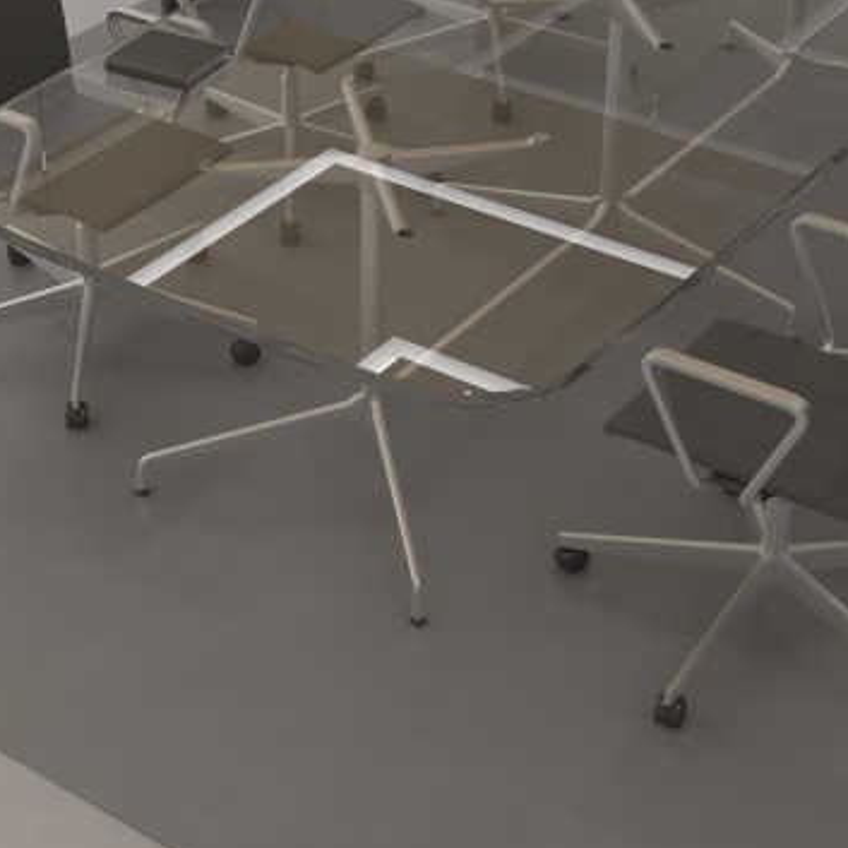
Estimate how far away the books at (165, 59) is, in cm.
413.4
